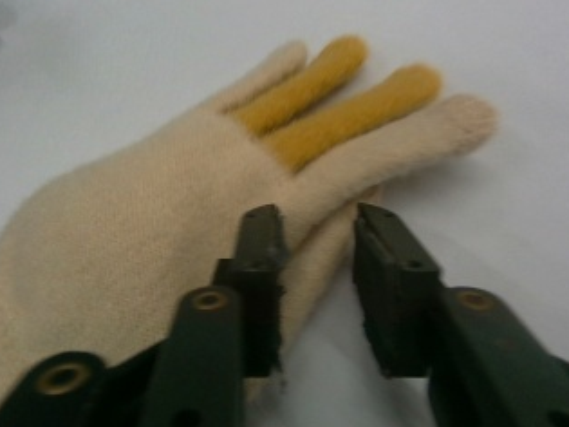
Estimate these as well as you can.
For this image, determine the depth of the grey mat at 568,161. (Unit: centimeters)
=> 12.6
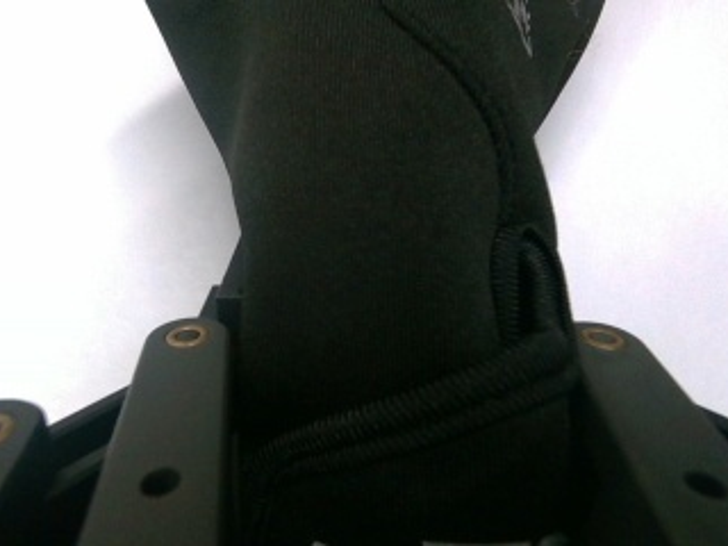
For this image, determine the depth of the black glove at 365,228. (Unit: centimeters)
=> 7.1
